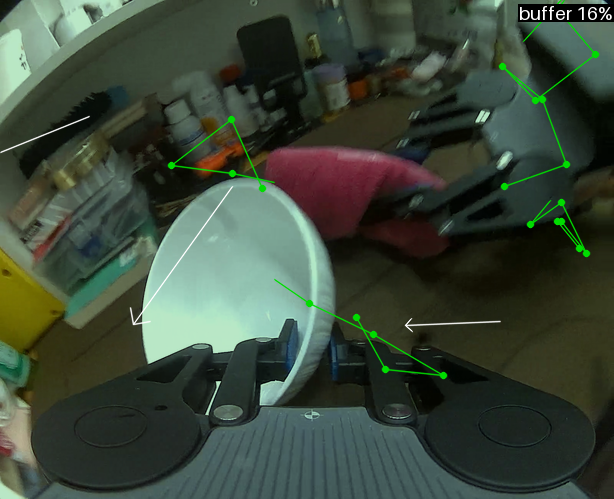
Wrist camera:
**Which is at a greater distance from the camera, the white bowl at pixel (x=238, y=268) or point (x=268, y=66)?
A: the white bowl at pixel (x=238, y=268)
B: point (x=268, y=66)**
B

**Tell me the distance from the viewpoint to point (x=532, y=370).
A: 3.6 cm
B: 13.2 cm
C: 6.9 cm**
B

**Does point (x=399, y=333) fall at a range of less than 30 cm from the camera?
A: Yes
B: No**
A

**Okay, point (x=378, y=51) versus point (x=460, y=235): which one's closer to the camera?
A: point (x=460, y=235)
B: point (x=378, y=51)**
A

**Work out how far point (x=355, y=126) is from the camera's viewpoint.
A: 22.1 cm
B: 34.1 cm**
B

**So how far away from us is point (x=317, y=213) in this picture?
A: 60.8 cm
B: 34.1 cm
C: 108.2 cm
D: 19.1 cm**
D

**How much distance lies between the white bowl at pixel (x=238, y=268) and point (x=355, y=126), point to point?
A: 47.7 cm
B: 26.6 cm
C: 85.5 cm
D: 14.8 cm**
B

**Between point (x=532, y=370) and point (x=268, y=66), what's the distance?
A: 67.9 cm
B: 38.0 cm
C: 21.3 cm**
B

